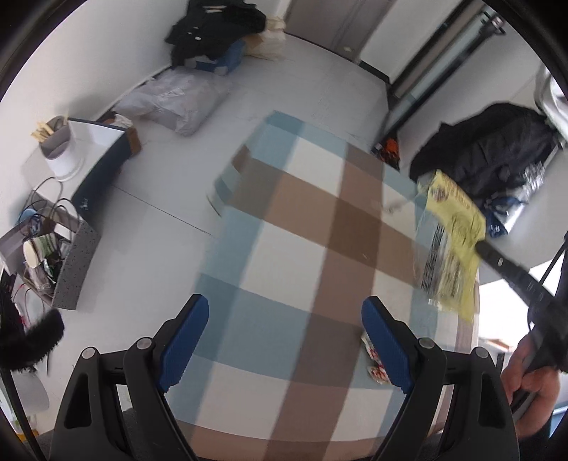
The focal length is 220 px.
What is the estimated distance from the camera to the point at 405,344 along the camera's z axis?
68 millimetres

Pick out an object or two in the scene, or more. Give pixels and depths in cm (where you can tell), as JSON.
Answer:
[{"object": "black backpack", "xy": [496, 145]}, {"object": "table", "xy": [312, 227], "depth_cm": 21.0}, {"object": "plastic sack", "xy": [174, 102], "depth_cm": 58.4}]

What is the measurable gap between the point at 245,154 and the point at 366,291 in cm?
27.4

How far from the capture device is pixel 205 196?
64.7 cm

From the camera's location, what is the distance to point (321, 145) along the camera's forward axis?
0.254m

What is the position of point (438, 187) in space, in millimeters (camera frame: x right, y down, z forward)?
(150, -52, 166)

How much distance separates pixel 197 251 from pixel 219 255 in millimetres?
455

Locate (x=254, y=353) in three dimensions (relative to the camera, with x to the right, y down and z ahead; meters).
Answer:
(-0.022, 0.089, 0.157)

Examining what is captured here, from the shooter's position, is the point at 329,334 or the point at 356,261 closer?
the point at 329,334

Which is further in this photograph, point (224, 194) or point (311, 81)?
point (311, 81)

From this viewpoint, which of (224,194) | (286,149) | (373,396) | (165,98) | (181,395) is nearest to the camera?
(181,395)

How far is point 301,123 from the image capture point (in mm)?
258

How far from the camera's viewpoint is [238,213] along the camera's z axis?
0.628 feet

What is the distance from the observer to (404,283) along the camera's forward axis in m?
0.226

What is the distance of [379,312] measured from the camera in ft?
0.300

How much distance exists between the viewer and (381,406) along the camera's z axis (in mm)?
169

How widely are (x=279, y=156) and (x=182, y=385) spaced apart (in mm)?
239

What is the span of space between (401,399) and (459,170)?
1.496 ft
